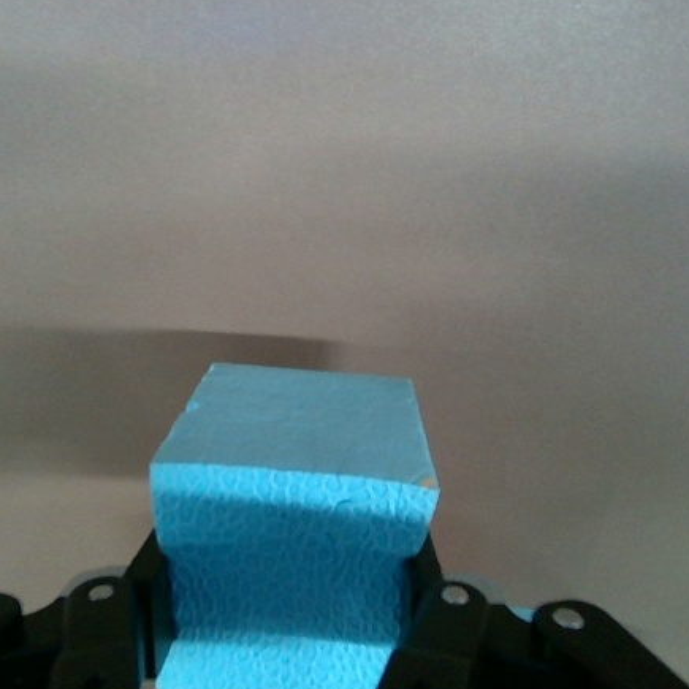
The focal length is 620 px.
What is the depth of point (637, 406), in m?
0.24
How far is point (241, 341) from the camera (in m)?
0.22
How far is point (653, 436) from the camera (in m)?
0.25
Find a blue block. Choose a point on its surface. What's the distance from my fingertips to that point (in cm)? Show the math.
Where the fingertips would meet: at (294, 558), depth ≈ 16.4 cm
Blue block: at (293, 482), depth ≈ 12.2 cm
Ahead = object depth - fingertip depth = 12.2 - 16.4 = -4.2 cm
Right of the fingertips ≈ 0.3 cm
Down from the fingertips ≈ -3.1 cm
Straight-line distance = √(ahead² + right² + down²) = √((-4.2)² + 0.3² + (-3.1)²) = 5.2 cm
